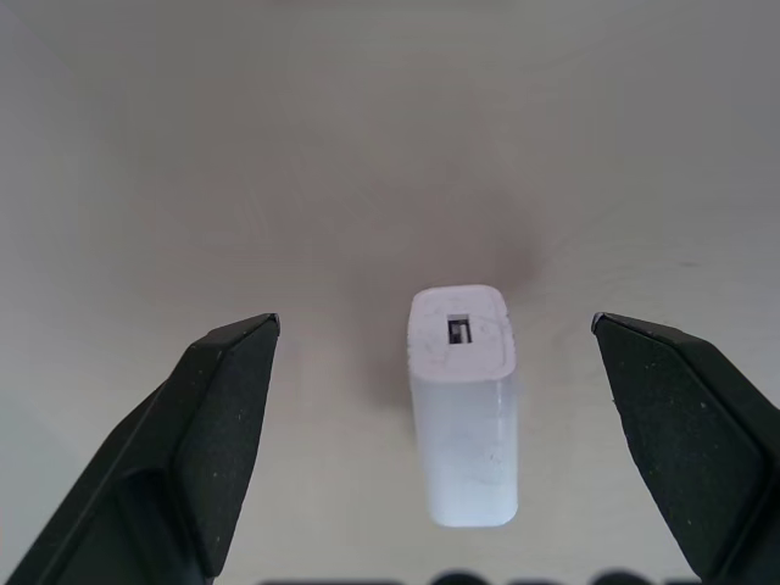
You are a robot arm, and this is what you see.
how long the small white boxy plastic charger seen at 463,413 in real life
Measure in millimeters. 61 mm
How wide is the small white boxy plastic charger seen at 463,413 where the fingers would close on it? Measure in millimeters. 22 mm
